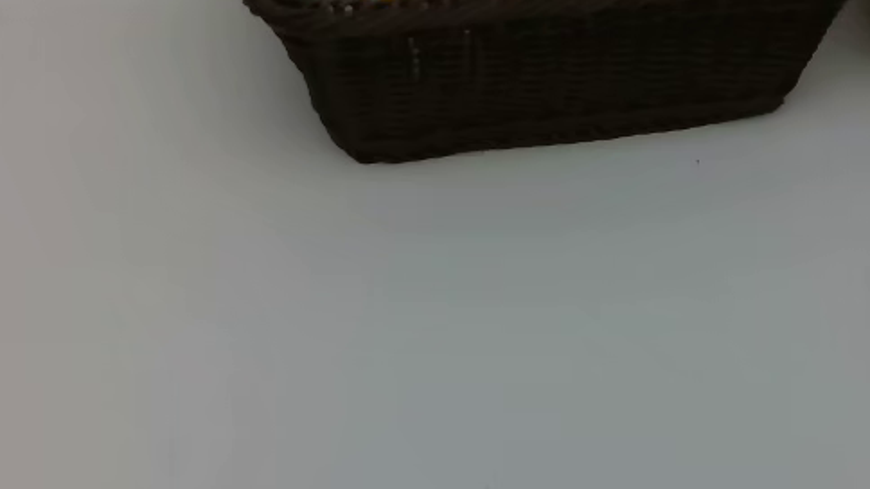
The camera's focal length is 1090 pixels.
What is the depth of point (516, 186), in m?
0.429
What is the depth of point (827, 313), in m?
0.395
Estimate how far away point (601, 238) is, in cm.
41.4
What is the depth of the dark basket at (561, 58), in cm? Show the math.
Actual span ≈ 19.8 cm
Opposite edges: (283, 42), (818, 42)
Span in pixels = 818 - 283 = 535 px
Distance from the camera = focal length * actual span / span in pixels = 1090 * 19.8 / 535 = 40.3 cm
